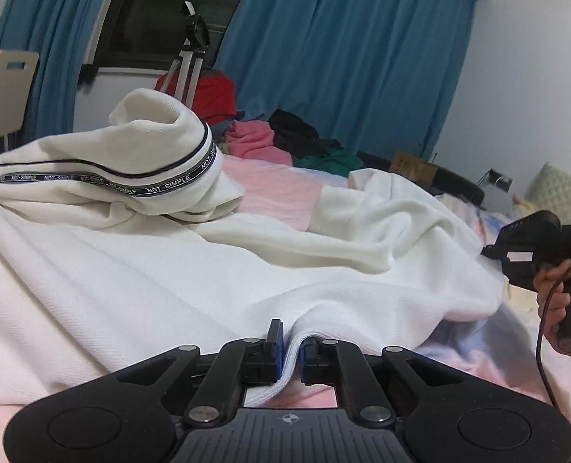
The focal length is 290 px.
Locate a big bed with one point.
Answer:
(284,185)

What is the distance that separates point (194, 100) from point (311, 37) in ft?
2.786

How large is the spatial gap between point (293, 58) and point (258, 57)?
21.1cm

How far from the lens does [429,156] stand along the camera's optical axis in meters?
2.066

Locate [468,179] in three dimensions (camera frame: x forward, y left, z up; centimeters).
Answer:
(172.7, -125.0, 38.2)

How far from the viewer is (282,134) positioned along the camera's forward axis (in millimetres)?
1538

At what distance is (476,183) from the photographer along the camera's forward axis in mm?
1642

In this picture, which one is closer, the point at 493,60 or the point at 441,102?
the point at 493,60

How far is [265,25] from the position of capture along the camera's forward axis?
1378 millimetres

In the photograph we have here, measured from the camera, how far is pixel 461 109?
176.9 centimetres

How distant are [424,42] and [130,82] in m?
1.952

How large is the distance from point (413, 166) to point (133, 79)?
5.803ft

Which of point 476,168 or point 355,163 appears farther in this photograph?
point 476,168

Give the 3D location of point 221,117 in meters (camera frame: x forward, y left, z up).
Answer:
(1.312, 0.305, 0.546)

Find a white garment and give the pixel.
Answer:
[131, 268]

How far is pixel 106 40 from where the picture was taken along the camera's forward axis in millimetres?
1268

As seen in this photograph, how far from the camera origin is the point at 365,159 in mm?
1935

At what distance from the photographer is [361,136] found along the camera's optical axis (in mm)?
1845
